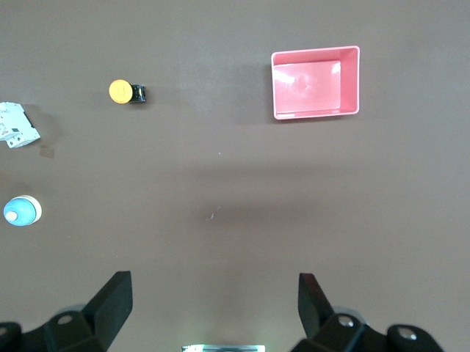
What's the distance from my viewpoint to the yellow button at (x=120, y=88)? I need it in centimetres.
approx. 47.1 centimetres
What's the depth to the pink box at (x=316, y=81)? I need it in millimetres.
approx. 535 millimetres
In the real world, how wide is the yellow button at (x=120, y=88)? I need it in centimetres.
approx. 3.8 centimetres
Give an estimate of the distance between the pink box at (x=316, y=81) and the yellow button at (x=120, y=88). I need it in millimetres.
approx. 352 millimetres
